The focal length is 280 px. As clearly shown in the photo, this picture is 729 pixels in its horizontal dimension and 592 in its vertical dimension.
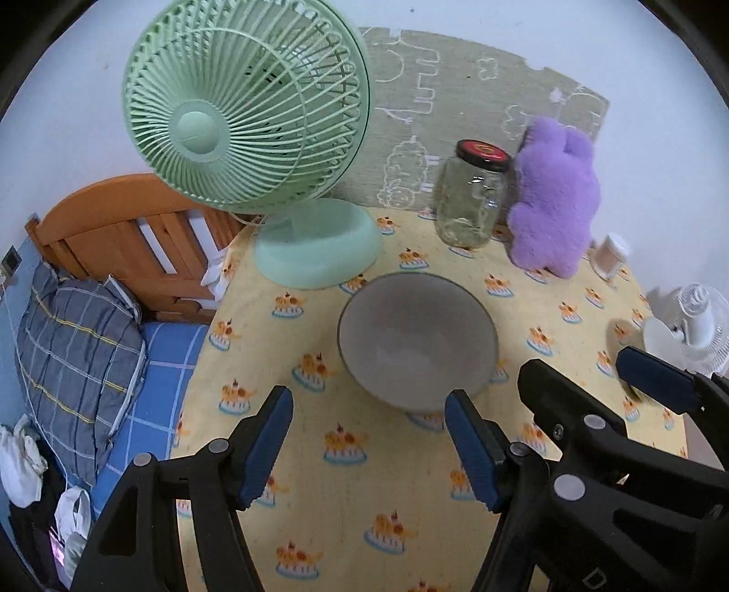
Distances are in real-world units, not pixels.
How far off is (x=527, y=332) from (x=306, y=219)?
297 millimetres

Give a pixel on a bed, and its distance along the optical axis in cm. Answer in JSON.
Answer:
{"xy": [161, 360], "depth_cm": 56.1}

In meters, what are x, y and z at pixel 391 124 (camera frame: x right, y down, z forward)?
(0.032, -0.261, 0.311)

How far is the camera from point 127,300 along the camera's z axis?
1.887 feet

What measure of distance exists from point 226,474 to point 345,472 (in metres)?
0.17

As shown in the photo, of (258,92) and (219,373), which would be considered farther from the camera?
(219,373)

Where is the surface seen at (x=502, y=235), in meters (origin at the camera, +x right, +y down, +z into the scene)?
(0.213, -0.131, 0.393)

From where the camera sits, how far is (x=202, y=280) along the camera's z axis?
42.7 centimetres

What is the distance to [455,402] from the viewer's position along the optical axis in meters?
0.10

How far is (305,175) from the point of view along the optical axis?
0.595 feet

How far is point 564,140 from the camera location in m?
0.25

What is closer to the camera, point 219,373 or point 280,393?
point 280,393

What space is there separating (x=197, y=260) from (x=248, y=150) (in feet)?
1.52

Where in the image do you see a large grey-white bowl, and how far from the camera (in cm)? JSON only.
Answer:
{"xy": [417, 339], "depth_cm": 25.5}

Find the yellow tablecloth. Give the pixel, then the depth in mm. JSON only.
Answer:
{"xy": [374, 460], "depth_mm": 217}

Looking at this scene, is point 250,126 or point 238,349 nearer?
point 250,126

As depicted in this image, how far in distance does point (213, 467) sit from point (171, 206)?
0.51 metres

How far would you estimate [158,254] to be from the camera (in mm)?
519

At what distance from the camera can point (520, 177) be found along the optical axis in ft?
0.99

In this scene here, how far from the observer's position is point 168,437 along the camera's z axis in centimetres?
45.9
